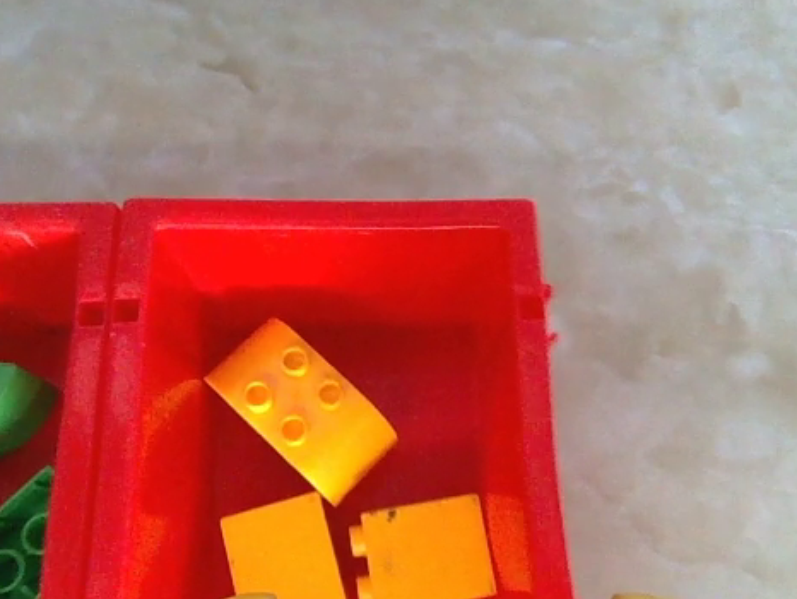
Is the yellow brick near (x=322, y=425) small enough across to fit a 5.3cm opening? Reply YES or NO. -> YES
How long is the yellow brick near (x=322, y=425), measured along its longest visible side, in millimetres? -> 58mm
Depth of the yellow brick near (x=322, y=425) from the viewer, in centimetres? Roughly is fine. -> 21cm
